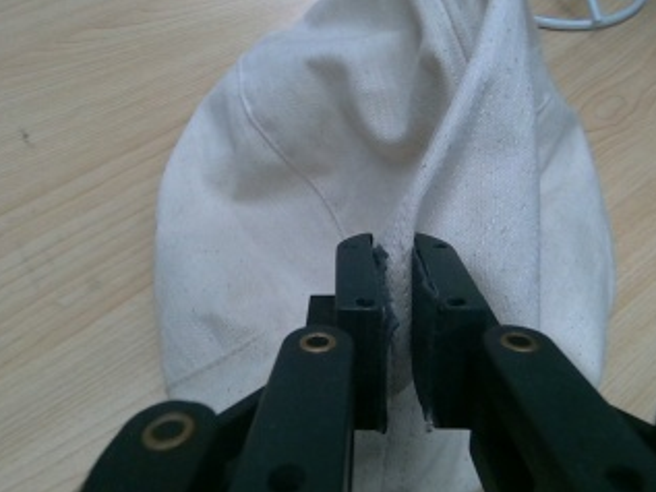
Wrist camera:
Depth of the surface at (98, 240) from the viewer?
Approx. 8.2 inches.
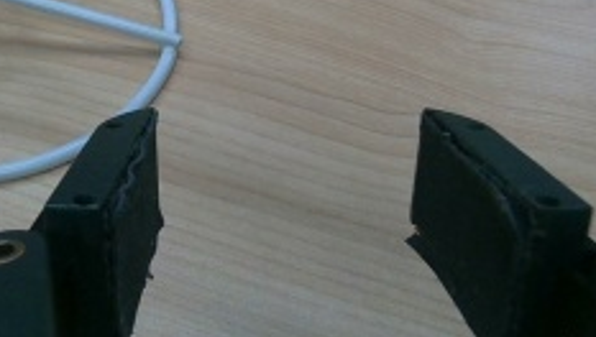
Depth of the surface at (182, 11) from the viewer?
Approx. 8.7 inches.
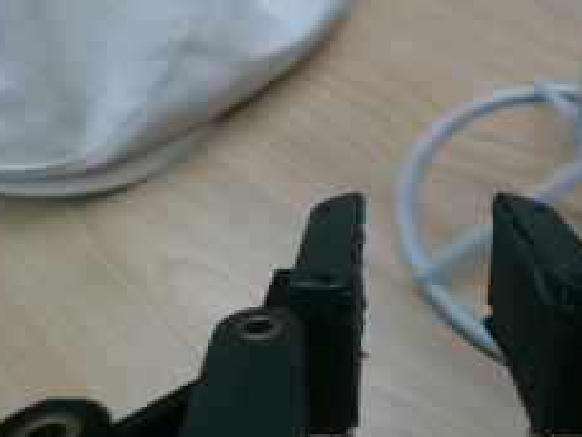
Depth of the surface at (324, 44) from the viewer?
Approx. 10.9 inches.
